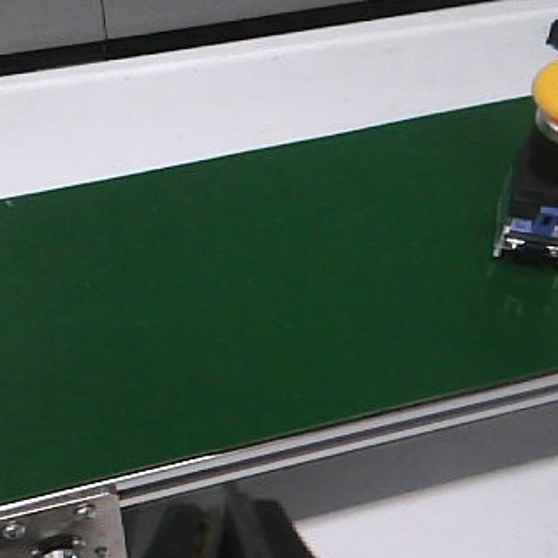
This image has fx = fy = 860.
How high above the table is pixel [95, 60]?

0.0 centimetres

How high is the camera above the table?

33.3 centimetres

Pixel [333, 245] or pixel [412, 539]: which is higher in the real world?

pixel [333, 245]

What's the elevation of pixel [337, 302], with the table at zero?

6.9 centimetres

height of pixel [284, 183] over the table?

6.9 centimetres

